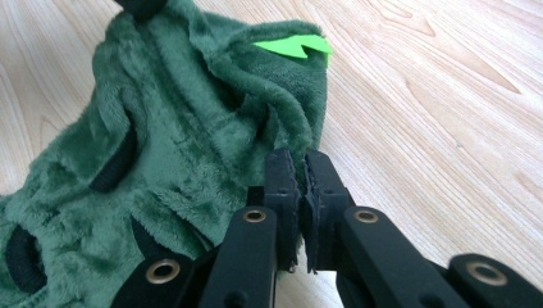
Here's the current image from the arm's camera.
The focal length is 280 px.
36 centimeters: is the point at (520, 130) farther than that from the camera? True or false? Answer: false
Estimate the extra distance from the camera to the point at (337, 58) compared with the point at (438, 202). Use cm. No need to be exact. Answer: 5 centimeters
How much distance separates the camera from the point at (27, 171)? Use cm. No need to be exact. Answer: 20 centimeters
distance camera the point at (231, 104)
Use cm. No need to be exact. Answer: 13 centimeters
